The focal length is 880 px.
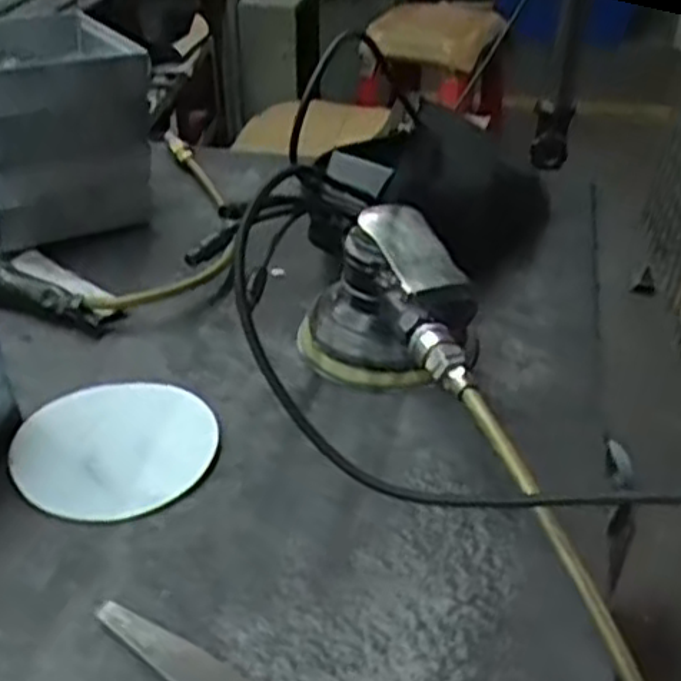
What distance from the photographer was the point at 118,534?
0.450m

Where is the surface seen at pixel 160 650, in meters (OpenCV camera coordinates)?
(-0.081, 0.141, 0.385)

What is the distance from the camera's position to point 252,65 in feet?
9.007

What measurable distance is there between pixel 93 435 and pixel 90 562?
0.329ft

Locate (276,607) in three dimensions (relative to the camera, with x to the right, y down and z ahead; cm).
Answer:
(-3.0, 12.8, 41.0)

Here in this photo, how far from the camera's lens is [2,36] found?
0.746 m

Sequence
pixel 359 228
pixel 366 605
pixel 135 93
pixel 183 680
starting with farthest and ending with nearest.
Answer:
pixel 135 93, pixel 359 228, pixel 366 605, pixel 183 680

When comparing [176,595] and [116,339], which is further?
[116,339]

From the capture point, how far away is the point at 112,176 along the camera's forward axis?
2.298 feet

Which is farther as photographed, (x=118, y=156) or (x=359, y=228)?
(x=118, y=156)

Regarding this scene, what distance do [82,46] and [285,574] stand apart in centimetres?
54.7

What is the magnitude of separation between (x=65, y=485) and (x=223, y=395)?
0.390 feet

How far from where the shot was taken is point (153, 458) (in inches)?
19.43

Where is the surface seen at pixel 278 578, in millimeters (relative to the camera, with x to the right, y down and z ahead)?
(-30, 117, 423)

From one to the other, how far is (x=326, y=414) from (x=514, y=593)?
0.546 feet

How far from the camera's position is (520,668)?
38.6cm

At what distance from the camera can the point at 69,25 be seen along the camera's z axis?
762 millimetres

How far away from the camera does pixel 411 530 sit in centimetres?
45.3

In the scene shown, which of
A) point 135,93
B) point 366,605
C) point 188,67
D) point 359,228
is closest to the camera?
point 366,605

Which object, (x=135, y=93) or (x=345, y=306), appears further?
(x=135, y=93)

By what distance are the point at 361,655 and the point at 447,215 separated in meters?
0.498

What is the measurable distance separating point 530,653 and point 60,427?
0.298 m

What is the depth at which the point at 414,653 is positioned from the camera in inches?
15.43
